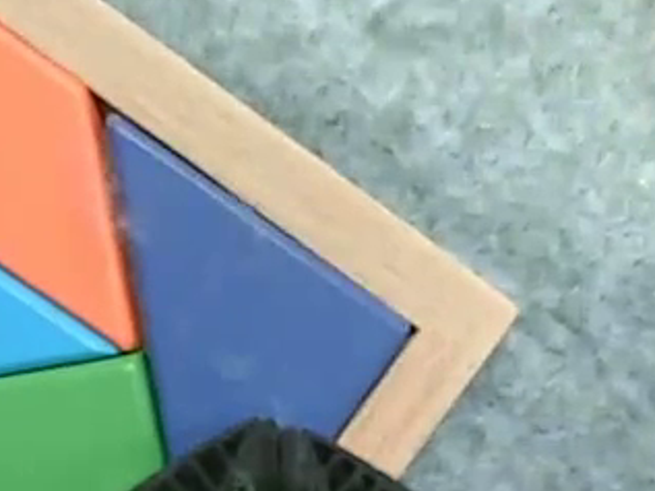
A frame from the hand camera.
Where along the depth axis is the point at <403, 112>, counting from the camera? Measure in centimeters.
12.9

How far off is the tray at <455, 318> from whoever took this picture? Measure in centimeters.
12.2

What's the camera depth reading for the point at <25, 227>? Measure in centimeters.
12.0

is the point at <96, 5> closer than 20 centimeters to the camera
Reply YES or NO.
YES

Find the distance between the point at <193, 407> and the camera. Measure in centimeters.
12.4

What's the distance from my viewpoint to the point at <509, 248>? Measure in centimeters.
13.1

